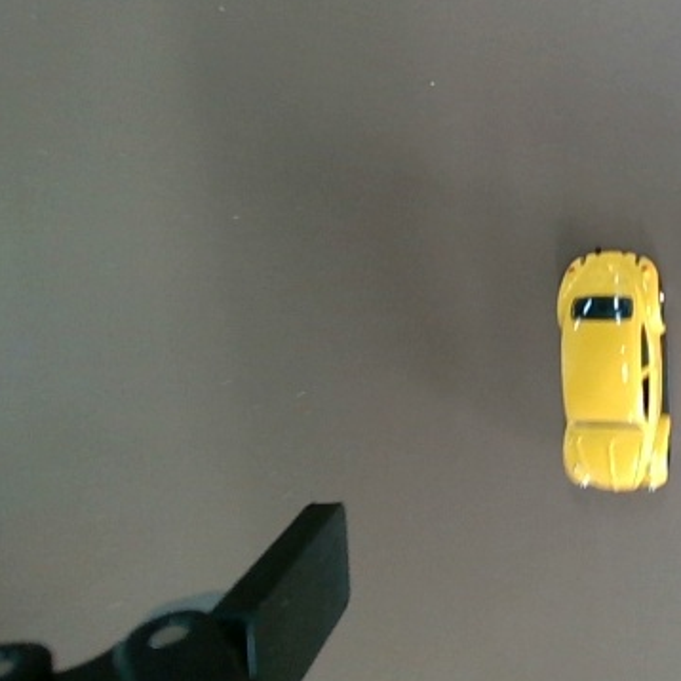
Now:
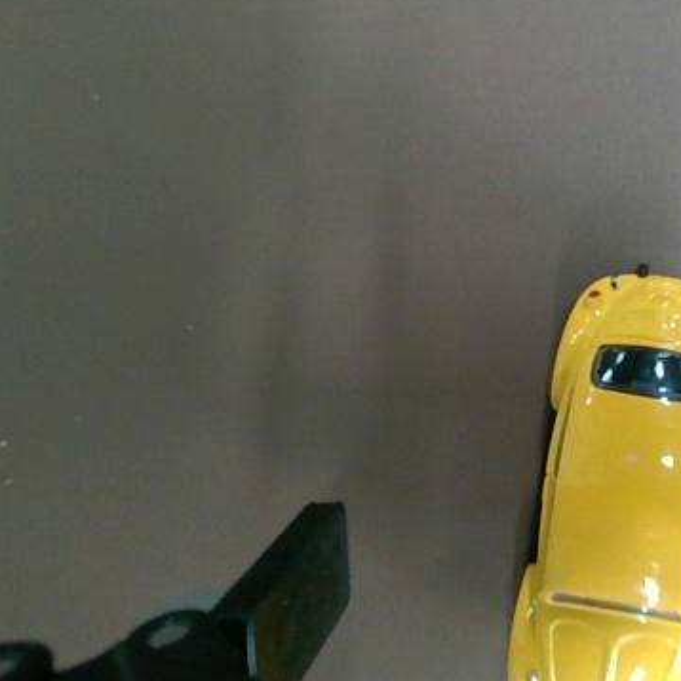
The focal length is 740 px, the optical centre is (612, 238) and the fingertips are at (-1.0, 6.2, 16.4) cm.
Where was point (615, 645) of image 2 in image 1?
[610, 447]
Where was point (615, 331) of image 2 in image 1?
[582, 288]
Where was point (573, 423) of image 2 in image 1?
[568, 340]
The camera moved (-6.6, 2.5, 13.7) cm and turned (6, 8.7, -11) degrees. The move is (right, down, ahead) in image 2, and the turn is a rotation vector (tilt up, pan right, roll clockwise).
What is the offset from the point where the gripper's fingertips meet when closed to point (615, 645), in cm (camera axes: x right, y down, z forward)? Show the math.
Match in image 1: (610, 447)
Lens distortion: small
With the camera's turn undone = (610, 447) rotated by (-6, -8.7, 11) degrees = (445, 522)
Shift in x = 445 - 615 = -170 px
Pixels from centre = 445 - 612 = -167 px
Depth = (focal length · move right - pixels from centre · move ahead) / shift = (740 · (-6.6) - (-167) · 13.7) / (-170) = (-4884 - (-2287.9)) / (-170) = -2596.1 / (-170) = 15.3 cm
Right of the camera = (x - centre x) · depth / focal length = (615 - 612) · 15.3 / 740 = 0.1 cm
Down from the camera = (y - centre y) · depth / focal length = (645 - 238) · 15.3 / 740 = 8.4 cm
Offset = (right, down, depth) - fingertips = (0.1, 8.4, 15.3) - (-1.0, 6.2, 16.4) = (1.1, 2.2, -1.1) cm
Would closing now pinch that exact spot? no
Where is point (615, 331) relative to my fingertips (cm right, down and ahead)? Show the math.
Match in image 1: (582, 288)
Lens distortion: small
With the camera's turn undone = (582, 288) rotated by (-6, -8.7, 11) degrees = (450, 350)
Shift in x = 450 - 615 = -165 px
Pixels from centre = 450 - 612 = -162 px
Depth = (focal length · move right - pixels from centre · move ahead) / shift = (740 · (-6.6) - (-162) · 13.7) / (-165) = (-4884 - (-2219.4)) / (-165) = -2664.6 / (-165) = 16.1 cm
Right of the camera = (x - centre x) · depth / focal length = (615 - 612) · 16.1 / 740 = 0.1 cm
Down from the camera = (y - centre y) · depth / focal length = (331 - 238) · 16.1 / 740 = 2.0 cm
Offset = (right, down, depth) - fingertips = (0.1, 2.0, 16.1) - (-1.0, 6.2, 16.4) = (1.1, -4.2, -0.3) cm
Would closing now pinch that exact spot? no
